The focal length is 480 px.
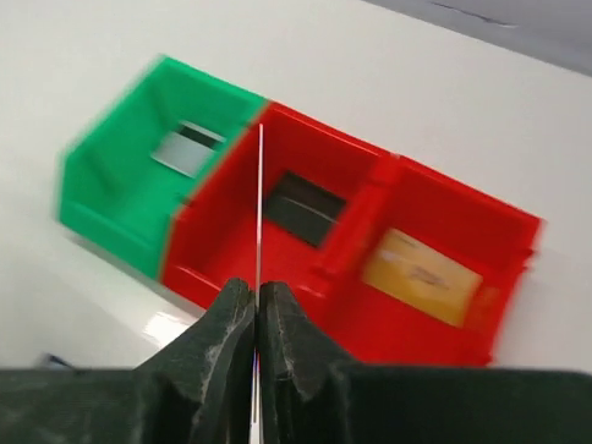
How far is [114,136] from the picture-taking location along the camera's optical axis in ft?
1.402

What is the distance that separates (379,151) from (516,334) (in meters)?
0.187

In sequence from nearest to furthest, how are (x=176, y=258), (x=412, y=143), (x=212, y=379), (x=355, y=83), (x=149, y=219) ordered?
(x=212, y=379) → (x=176, y=258) → (x=149, y=219) → (x=412, y=143) → (x=355, y=83)

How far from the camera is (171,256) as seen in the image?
367 mm

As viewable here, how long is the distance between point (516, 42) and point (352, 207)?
0.360 metres

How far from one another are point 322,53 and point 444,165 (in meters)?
0.196

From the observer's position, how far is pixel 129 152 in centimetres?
45.2

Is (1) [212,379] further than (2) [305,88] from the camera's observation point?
No

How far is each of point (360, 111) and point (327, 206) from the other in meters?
0.131

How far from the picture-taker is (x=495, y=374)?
0.112ft

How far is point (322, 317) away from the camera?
34.1 centimetres

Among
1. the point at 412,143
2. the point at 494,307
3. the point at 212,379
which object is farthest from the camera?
the point at 412,143

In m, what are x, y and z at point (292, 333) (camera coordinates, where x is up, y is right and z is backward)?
(-0.022, -0.001, -0.096)

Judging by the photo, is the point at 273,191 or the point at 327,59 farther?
the point at 327,59

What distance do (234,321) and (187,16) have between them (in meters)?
0.570

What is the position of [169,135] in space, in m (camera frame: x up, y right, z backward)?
(0.088, -0.129, -0.484)

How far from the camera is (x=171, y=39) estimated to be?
1.859 feet

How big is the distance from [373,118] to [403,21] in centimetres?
15.9

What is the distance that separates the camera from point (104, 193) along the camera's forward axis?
442 millimetres

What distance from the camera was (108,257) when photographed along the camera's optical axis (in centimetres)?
42.1

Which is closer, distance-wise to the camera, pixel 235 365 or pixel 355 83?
pixel 235 365

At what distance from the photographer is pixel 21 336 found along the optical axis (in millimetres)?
383

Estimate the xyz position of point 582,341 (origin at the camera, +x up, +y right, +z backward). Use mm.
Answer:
(-97, 231, -398)
